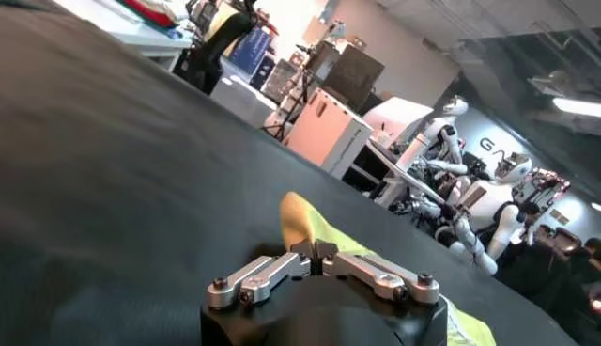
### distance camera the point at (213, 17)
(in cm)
723 centimetres.

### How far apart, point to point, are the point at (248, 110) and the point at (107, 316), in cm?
446 centimetres.

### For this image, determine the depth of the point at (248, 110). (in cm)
444 centimetres.

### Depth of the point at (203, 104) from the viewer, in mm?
488 millimetres.

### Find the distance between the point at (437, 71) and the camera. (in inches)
311 inches.

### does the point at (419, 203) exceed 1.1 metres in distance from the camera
Yep.

